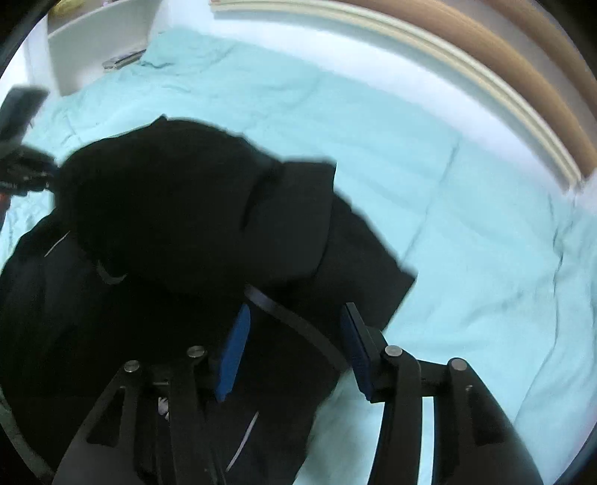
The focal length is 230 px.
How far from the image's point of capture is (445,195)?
39.3 centimetres

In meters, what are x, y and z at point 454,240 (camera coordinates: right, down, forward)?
(0.284, -0.021, 0.347)

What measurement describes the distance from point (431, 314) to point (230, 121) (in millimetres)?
529

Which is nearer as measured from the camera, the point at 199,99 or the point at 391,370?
the point at 391,370

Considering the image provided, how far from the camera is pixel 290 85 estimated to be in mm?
506

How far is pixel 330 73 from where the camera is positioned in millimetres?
536

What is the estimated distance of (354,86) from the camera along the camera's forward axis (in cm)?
51.3

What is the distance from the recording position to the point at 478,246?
34.2cm

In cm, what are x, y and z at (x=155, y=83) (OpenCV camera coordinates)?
(-47.0, -55.2, 48.1)

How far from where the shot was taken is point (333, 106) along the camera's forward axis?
480mm

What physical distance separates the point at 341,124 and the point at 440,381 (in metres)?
0.52

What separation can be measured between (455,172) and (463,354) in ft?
1.26

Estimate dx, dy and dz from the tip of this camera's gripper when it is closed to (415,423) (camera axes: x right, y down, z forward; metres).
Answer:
(0.032, 0.012, -0.085)

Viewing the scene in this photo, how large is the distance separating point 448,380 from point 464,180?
505 millimetres

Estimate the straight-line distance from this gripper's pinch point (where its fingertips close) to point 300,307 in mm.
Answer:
63

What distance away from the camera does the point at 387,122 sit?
0.46 m

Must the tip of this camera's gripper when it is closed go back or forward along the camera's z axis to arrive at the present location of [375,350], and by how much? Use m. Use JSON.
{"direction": "back", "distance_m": 0.047}

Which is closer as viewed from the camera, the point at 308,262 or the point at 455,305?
the point at 308,262

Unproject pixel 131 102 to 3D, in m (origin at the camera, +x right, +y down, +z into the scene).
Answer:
(-0.497, -0.445, 0.429)

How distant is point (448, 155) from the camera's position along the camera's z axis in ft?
1.38

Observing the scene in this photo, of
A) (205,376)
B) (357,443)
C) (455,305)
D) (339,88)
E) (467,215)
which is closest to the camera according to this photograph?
(205,376)

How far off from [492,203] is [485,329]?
0.950ft

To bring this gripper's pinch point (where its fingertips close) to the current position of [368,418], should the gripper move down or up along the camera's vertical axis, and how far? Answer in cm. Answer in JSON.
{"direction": "down", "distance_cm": 16.2}

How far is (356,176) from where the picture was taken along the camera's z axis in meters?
0.40

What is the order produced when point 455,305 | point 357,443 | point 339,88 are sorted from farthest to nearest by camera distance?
point 339,88, point 455,305, point 357,443

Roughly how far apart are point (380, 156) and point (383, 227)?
0.18 metres
